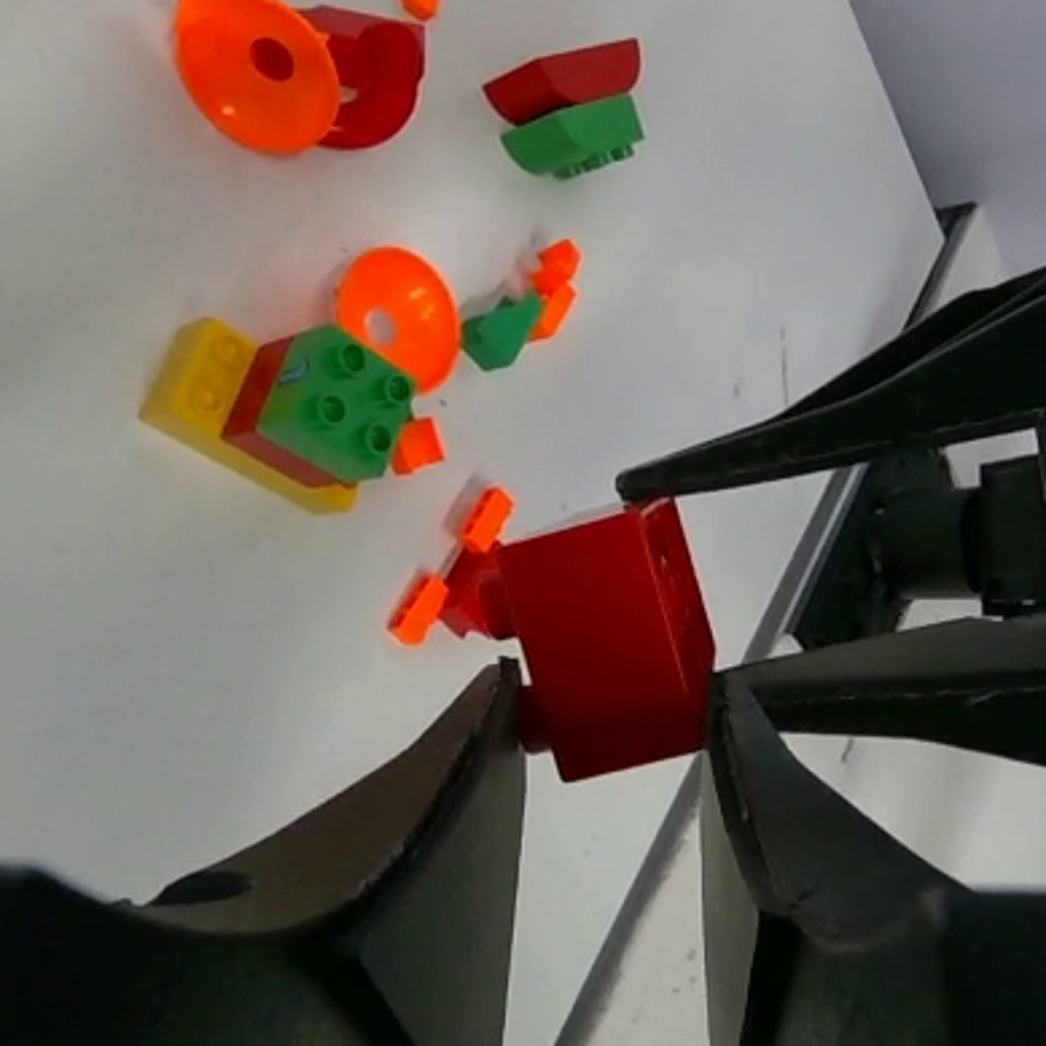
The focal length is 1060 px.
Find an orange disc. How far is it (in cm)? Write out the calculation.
Location: (399, 313)
Edges: (351, 268), (458, 354)
Apparent span = sqrt((458 - 351)**2 + (354 - 268)**2) = 137 px
Actual span ~ 4.4 cm
Distance = focal length * actual span / apparent span = 1060 * 4.4 / 137 = 34.0 cm
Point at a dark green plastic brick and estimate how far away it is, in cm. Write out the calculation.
Location: (340, 407)
Edges: (280, 374), (395, 432)
Apparent span = sqrt((395 - 280)**2 + (432 - 374)**2) = 129 px
Actual span ~ 3.4 cm
Distance = focal length * actual span / apparent span = 1060 * 3.4 / 129 = 27.9 cm
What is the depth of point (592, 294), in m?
0.446
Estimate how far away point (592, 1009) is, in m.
0.430
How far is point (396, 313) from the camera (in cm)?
34.2
